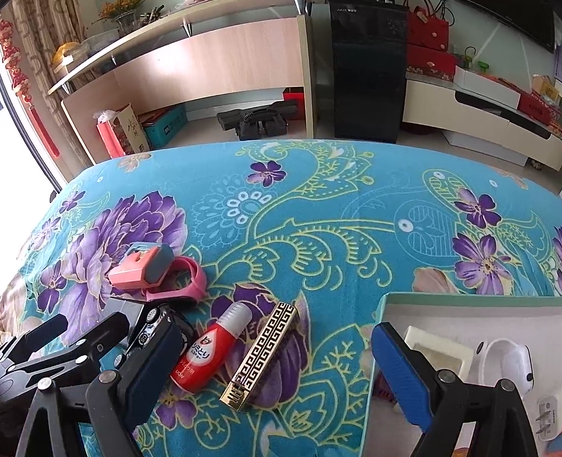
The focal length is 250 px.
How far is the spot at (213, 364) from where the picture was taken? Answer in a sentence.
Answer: The distance between the lens and the spot at (213, 364) is 139mm.
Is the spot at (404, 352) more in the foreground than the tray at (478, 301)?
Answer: yes
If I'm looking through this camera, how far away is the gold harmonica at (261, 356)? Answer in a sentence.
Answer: From the lens, the gold harmonica at (261, 356) is about 139mm away.
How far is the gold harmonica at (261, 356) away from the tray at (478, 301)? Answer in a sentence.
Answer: The vector from the gold harmonica at (261, 356) to the tray at (478, 301) has a length of 159mm.
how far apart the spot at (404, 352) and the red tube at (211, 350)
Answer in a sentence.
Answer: The red tube at (211, 350) lies at a distance from the spot at (404, 352) of about 119mm.
